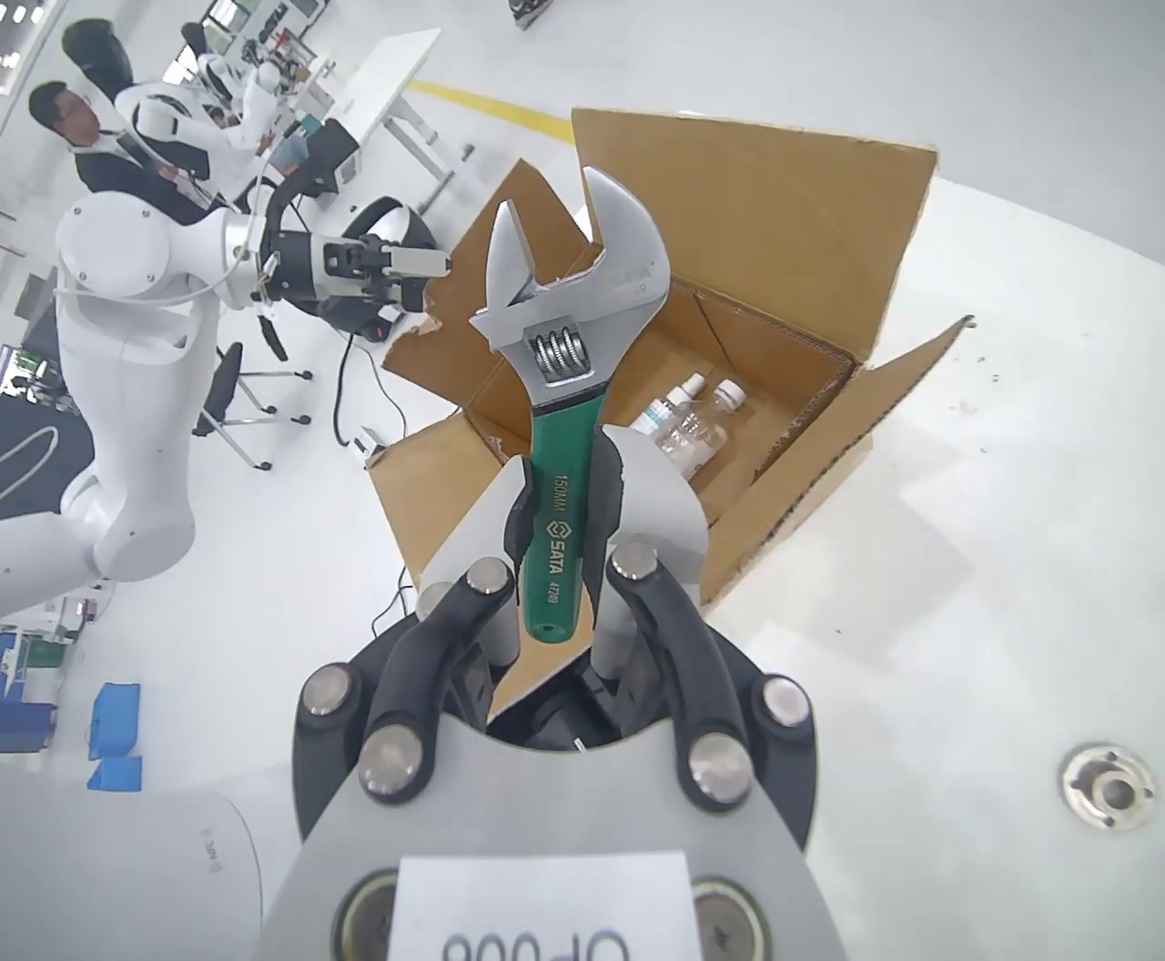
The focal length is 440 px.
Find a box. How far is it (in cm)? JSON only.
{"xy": [786, 231], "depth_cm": 26.6}
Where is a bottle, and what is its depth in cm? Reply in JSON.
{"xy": [693, 439], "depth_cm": 45.6}
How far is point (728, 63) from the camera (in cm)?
151.2
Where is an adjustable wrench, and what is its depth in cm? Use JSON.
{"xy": [564, 335], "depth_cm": 10.5}
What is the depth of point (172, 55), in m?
3.657
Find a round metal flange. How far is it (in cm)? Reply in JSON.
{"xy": [734, 932], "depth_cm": 4.3}
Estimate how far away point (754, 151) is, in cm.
24.9
